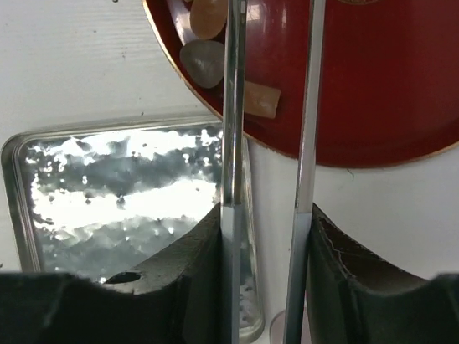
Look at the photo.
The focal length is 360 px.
Q: The red plate located at <447, 33> is on the left or the right of the end effector? Tell me briefly.
A: It's right for the red plate located at <447, 33>.
Q: Determine if the end effector, advanced 11cm along its pointing direction, would still be short of the red plate located at <447, 33>. (Y/N)
A: Y
